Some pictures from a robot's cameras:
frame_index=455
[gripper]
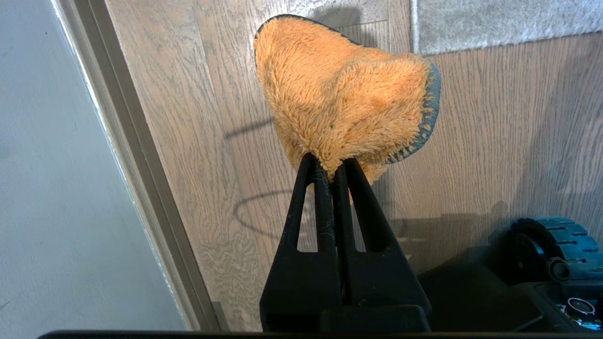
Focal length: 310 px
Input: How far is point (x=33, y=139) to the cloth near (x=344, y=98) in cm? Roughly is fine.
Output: Estimated: 34 centimetres.
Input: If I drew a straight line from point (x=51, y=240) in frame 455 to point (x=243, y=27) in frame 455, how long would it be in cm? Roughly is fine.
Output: approx 34 centimetres
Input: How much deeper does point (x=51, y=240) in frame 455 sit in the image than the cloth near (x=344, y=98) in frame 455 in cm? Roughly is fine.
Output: 19 centimetres, approximately.
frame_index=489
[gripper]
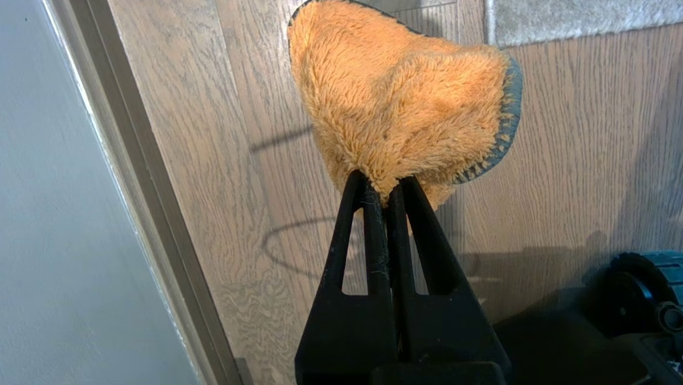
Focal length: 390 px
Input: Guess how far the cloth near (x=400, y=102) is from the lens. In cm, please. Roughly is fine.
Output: About 13 centimetres from the camera.
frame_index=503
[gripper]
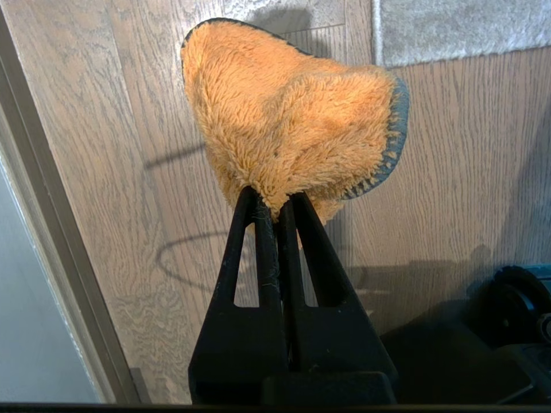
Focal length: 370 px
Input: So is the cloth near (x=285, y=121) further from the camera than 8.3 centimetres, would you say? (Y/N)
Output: Y
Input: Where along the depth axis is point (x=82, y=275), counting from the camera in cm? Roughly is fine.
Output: Around 49 centimetres.
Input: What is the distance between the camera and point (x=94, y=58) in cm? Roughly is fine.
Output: Looks like 41 centimetres.
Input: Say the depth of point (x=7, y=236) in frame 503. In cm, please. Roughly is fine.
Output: Somewhere near 38 centimetres.
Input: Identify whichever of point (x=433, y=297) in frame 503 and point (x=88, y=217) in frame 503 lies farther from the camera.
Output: Point (x=433, y=297) in frame 503 is further.
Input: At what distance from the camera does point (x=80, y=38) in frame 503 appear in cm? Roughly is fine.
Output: Point (x=80, y=38) in frame 503 sits about 40 centimetres away.
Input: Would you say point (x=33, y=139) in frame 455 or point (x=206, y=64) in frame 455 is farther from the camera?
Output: Point (x=206, y=64) in frame 455, I'd say.
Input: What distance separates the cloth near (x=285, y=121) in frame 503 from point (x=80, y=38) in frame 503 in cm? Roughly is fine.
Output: The distance is about 38 centimetres.
